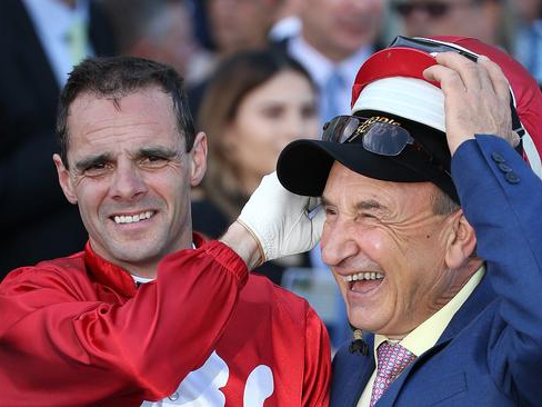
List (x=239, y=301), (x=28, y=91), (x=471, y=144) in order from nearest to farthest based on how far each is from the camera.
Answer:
(x=471, y=144) → (x=239, y=301) → (x=28, y=91)

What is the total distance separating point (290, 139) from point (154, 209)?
533 centimetres

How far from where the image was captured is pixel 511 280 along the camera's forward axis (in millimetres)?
5769

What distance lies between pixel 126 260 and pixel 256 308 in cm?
46

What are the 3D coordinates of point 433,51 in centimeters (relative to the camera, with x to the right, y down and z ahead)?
(41, -38, 659)

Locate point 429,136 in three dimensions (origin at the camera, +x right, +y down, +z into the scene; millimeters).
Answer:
(399, -170, 6578)

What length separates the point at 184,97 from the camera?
24.6 feet

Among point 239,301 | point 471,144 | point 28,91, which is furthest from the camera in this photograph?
point 28,91

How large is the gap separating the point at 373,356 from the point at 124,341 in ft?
4.30

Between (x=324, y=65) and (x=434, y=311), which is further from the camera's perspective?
(x=324, y=65)

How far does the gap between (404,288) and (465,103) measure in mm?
787

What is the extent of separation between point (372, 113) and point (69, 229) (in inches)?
211

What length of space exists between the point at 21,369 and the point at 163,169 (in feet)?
2.76

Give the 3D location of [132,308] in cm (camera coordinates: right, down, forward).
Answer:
(-33, 25, 630)

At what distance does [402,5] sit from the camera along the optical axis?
47.3ft

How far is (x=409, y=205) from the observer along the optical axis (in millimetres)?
6716

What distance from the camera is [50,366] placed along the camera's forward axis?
636 cm

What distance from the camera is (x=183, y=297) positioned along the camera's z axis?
633cm

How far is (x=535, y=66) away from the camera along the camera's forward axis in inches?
664

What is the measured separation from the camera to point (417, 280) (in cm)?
682

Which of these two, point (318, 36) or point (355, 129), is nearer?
point (355, 129)

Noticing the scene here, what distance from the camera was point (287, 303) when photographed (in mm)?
7605

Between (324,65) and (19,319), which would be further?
(324,65)
